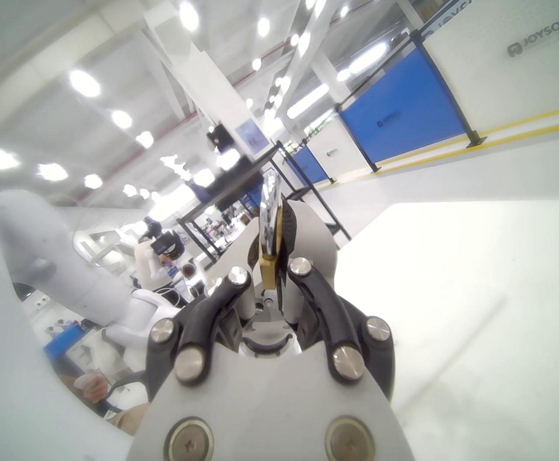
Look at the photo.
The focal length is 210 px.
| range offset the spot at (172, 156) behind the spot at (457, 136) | 3.16 m |
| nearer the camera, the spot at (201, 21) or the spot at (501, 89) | the spot at (501, 89) |
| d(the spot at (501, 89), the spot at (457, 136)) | 0.60 m |
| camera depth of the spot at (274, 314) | 0.20 m |
